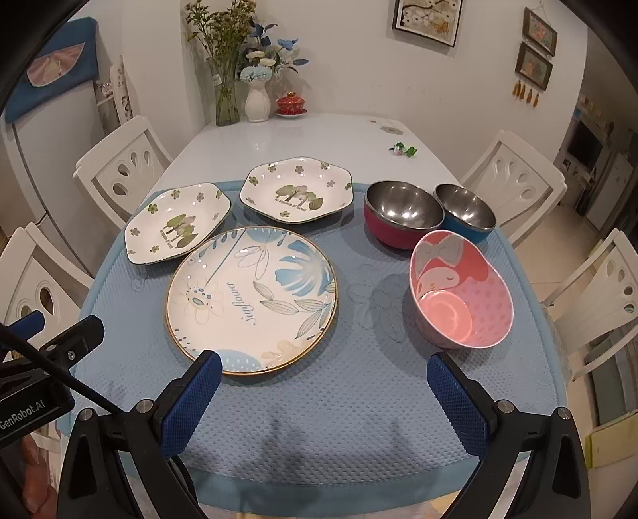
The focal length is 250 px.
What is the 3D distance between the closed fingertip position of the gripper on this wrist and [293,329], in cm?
13.1

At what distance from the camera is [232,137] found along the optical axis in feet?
2.021

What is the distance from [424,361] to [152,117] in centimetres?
98.3

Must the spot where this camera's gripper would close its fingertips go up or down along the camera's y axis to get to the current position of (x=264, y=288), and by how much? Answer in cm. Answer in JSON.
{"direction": "up", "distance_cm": 2.9}

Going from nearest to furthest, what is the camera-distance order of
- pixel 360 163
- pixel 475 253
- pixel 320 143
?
pixel 475 253 < pixel 360 163 < pixel 320 143

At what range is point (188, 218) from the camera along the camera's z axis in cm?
35.6

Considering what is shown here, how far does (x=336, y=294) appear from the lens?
0.257 m

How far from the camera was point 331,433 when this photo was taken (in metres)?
0.199

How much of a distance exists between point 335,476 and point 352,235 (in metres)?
0.306

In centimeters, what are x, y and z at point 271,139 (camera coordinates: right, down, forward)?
(-13.9, -39.6, 59.5)

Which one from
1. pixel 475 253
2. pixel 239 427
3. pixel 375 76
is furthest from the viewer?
pixel 375 76

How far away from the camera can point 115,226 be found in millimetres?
398

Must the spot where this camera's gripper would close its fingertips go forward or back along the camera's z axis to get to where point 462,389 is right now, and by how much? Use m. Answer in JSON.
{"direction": "back", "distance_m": 0.055}

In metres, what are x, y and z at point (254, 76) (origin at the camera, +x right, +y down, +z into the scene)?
(-0.212, -0.654, 0.555)

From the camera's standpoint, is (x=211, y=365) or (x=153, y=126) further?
(x=153, y=126)

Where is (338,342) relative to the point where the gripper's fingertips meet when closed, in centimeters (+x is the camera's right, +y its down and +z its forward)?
(1.8, 2.8, 12.7)

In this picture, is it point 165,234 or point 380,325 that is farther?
point 165,234

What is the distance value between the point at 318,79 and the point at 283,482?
3.466 feet

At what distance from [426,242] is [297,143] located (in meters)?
0.494

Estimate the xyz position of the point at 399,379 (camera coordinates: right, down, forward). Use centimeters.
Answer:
(8.2, 10.2, 23.3)

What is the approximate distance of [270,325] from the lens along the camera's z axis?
0.258m

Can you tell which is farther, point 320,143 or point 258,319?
point 320,143

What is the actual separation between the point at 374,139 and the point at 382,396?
692 millimetres

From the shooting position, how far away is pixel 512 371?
0.766 feet

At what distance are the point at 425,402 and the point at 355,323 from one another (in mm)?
118

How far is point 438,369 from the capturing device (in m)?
0.096

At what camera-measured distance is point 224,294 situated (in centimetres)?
27.6
